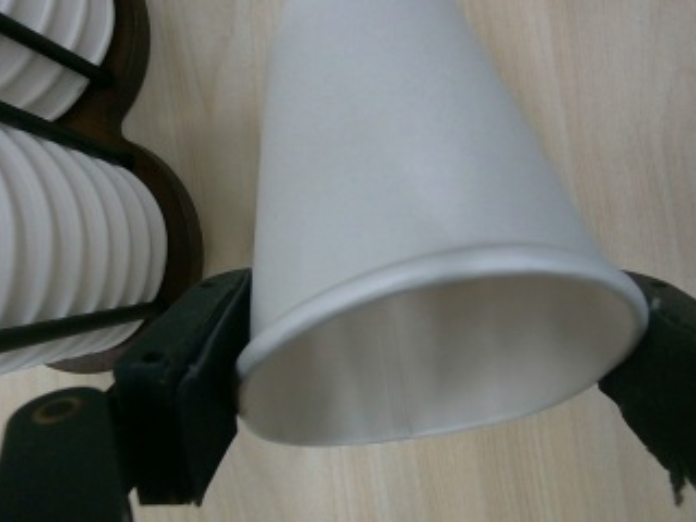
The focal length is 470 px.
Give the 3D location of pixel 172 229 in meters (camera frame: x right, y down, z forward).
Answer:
(-0.074, -0.013, 0.207)

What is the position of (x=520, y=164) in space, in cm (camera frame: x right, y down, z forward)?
(2.6, -1.5, 7.0)

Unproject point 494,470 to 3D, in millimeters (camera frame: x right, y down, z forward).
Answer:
(61, 88, 191)

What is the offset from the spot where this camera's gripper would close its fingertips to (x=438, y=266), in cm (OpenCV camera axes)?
(-0.9, -0.7, -5.9)

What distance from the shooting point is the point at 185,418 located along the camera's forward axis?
65 mm

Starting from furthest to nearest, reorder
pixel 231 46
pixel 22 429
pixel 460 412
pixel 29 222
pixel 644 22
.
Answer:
1. pixel 231 46
2. pixel 644 22
3. pixel 29 222
4. pixel 460 412
5. pixel 22 429

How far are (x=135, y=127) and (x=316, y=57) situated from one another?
0.162 metres

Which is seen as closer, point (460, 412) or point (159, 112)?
point (460, 412)

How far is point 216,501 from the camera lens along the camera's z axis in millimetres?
218

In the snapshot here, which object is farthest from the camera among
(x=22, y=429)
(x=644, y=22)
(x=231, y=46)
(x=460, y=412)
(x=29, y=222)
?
(x=231, y=46)

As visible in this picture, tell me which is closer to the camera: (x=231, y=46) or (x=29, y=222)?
(x=29, y=222)

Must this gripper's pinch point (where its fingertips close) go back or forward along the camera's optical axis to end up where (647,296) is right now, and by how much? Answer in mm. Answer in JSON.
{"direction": "back", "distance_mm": 38}

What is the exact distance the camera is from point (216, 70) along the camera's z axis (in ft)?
0.705

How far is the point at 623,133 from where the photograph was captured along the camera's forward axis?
179 millimetres

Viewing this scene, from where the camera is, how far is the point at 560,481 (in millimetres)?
186

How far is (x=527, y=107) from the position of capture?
0.615 ft

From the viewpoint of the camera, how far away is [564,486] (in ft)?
0.609

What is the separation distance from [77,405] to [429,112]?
65 millimetres

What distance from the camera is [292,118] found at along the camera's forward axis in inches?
3.39

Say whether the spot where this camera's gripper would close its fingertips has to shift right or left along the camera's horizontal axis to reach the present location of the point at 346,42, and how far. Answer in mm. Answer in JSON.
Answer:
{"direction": "left", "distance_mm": 19}

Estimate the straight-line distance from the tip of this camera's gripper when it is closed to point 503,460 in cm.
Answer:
11.8

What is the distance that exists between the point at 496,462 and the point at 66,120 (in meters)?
0.236

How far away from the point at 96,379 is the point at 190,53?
0.516 ft

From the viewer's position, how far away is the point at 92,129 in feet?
0.704

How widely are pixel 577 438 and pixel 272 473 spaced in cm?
13.1

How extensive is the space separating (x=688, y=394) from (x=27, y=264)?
16.2 cm

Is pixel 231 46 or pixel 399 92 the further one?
pixel 231 46
